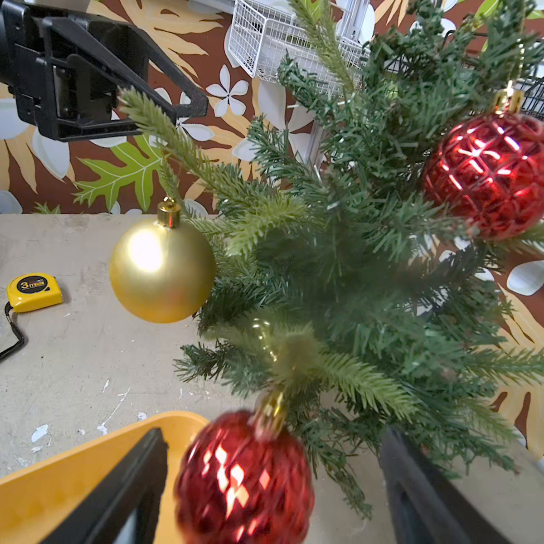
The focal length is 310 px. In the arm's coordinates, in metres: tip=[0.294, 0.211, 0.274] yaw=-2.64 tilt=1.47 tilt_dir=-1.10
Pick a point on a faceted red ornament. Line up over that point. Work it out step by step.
Faceted red ornament: pixel (243, 482)
Going straight down, the gripper lands: below the image
Offset right in the image ≈ -0.007 m
Offset up in the image ≈ -0.007 m, after correcting for the viewing angle (in raw pixels, the point is above the landing spot)
Image right, in the arm's axes = (cos(yaw), sin(yaw)) = (cos(-2.64), sin(-2.64)) = (-0.877, -0.481)
Image up, in the arm's axes = (-sin(yaw), cos(yaw)) = (0.481, -0.877)
Move = offset right × image right + offset up × image up = -0.007 × (-0.877, -0.481) + (-0.007) × (0.481, -0.877) = (0.003, 0.010) m
Goal = tip + move = (0.294, 0.211) + (0.003, 0.010) = (0.297, 0.221) m
Length of the move = √(0.003² + 0.010²) = 0.010 m
Already lined up (within 0.02 m)? 0.010 < 0.02, so yes
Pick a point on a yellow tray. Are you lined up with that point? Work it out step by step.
Yellow tray: pixel (16, 508)
Going straight down, the gripper lands: below the image
Offset right in the image ≈ -0.154 m
Offset up in the image ≈ 0.056 m
Image right, in the arm's axes = (cos(yaw), sin(yaw)) = (cos(-2.64), sin(-2.64)) = (-0.877, -0.481)
Image up, in the arm's axes = (-sin(yaw), cos(yaw)) = (0.481, -0.877)
Move = offset right × image right + offset up × image up = -0.154 × (-0.877, -0.481) + 0.056 × (0.481, -0.877) = (0.162, 0.025) m
Goal = tip + move = (0.294, 0.211) + (0.162, 0.025) = (0.456, 0.236) m
Length of the move = √(0.162² + 0.025²) = 0.164 m
Lined up (within 0.02 m)? 0.164 ≥ 0.02, so no
